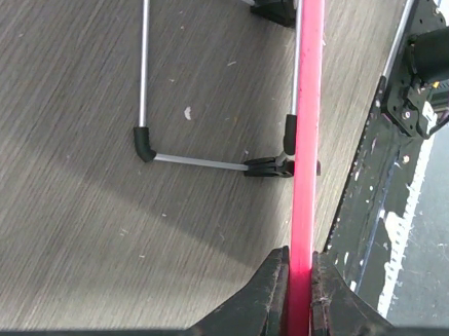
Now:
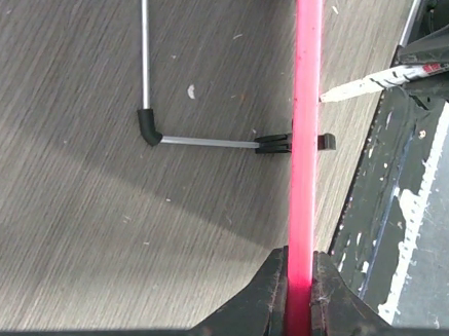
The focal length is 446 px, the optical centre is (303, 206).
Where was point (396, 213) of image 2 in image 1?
[381, 234]
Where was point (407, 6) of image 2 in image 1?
[389, 40]
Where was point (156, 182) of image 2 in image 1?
[153, 197]
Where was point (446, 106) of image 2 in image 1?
[427, 134]
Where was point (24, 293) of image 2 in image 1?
[22, 301]
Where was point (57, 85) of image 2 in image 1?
[62, 103]
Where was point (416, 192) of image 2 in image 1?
[401, 215]
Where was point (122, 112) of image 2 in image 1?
[123, 130]
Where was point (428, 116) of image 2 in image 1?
[411, 143]
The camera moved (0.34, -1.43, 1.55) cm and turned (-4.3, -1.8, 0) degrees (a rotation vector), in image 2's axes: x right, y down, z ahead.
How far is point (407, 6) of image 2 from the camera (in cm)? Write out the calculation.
In image 1: (389, 40)
Lens distortion: small
Without the rotation = (389, 40) rotated by (4.3, 1.8, 0) degrees = (407, -1)
Shift in y = -1 - 6 = -7 px, too small to triangulate
Depth by eye ≈ 51.1 cm
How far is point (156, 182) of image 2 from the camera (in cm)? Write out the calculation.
In image 1: (153, 197)
Lens distortion: small
Without the rotation = (153, 197) rotated by (4.3, 1.8, 0) degrees = (168, 164)
Shift in y = 164 - 182 = -18 px
Pixels from centre = 164 - 206 = -42 px
Depth = (focal length * move down - pixels from centre * move ahead) / shift = (446 * (-1.43) - (-42) * 1.55) / (-18) = (-637.78 - (-65.1)) / (-18) = -572.68 / (-18) = 31.8 cm
